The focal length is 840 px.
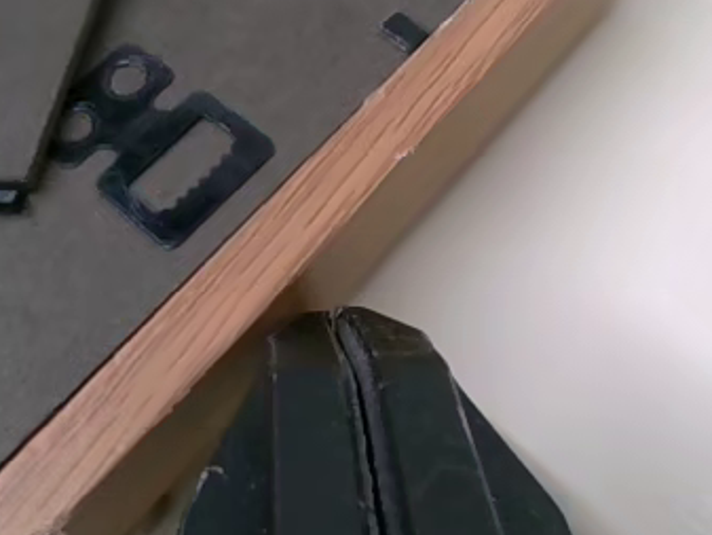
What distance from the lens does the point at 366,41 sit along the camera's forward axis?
102 millimetres

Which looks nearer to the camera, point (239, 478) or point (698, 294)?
point (239, 478)

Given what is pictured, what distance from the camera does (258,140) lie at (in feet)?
0.316

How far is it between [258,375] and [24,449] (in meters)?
0.025

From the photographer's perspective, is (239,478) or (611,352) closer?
(239,478)

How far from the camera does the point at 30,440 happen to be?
0.081 meters

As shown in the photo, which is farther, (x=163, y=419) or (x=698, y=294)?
(x=698, y=294)

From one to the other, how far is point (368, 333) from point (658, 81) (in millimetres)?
64

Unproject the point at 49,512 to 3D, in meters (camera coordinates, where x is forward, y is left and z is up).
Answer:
(0.077, 0.029, -0.024)

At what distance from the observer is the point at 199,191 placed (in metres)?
0.094

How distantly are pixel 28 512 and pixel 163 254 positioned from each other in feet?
0.098

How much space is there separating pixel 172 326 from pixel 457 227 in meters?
0.048

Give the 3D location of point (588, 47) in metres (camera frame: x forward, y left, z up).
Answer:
(0.130, -0.035, 0.033)

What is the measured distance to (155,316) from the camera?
0.086 m

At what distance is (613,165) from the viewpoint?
0.398 feet

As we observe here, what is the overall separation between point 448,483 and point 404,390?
16mm

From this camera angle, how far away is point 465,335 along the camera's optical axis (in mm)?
112

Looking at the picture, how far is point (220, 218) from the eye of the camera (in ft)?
0.301

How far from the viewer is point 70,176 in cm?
9.5

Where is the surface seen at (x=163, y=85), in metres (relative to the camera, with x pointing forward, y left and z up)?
(0.100, 0.024, 0.022)
